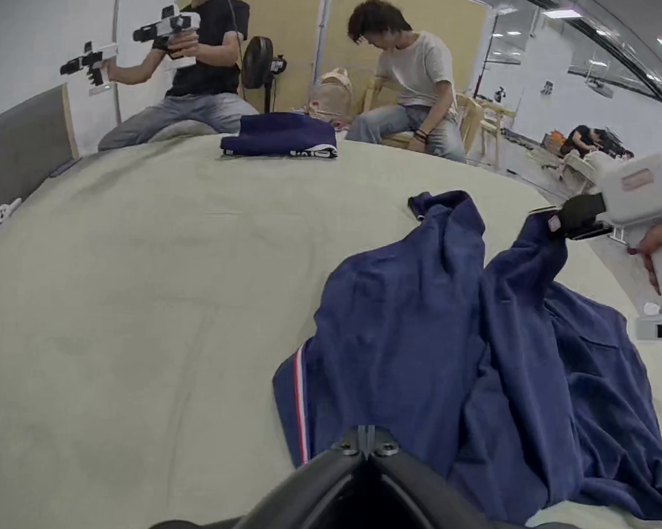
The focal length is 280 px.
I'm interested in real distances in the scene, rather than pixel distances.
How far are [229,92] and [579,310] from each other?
55.39 inches

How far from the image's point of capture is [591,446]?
0.168 m

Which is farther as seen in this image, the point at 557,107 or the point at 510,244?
the point at 557,107

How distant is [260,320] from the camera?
30.8 centimetres

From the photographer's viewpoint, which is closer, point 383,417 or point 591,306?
point 383,417

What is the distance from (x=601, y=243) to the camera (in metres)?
1.804

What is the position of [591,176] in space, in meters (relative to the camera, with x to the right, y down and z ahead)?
(3.256, -1.312, 2.496)

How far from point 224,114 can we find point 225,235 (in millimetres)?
833

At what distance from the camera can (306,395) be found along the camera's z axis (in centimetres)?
21.1

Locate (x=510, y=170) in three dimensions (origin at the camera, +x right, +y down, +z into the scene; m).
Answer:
(2.139, -1.243, 2.898)

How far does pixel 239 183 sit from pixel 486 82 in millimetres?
8035

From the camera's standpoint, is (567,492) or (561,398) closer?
(567,492)

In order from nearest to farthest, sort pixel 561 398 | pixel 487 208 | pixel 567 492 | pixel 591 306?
pixel 567 492
pixel 561 398
pixel 591 306
pixel 487 208

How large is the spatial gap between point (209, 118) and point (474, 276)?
3.807 ft

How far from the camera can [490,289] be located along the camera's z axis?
320mm

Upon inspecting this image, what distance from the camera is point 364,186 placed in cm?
61.2

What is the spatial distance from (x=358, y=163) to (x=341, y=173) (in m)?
0.108

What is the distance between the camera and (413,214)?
1.745ft

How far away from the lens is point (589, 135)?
2.759m

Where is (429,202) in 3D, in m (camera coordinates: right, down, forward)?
(0.181, -0.121, 0.504)

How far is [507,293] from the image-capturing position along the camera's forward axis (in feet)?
1.006

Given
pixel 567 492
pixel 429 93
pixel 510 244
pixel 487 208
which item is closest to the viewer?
pixel 567 492

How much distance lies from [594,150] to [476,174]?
4.066 meters
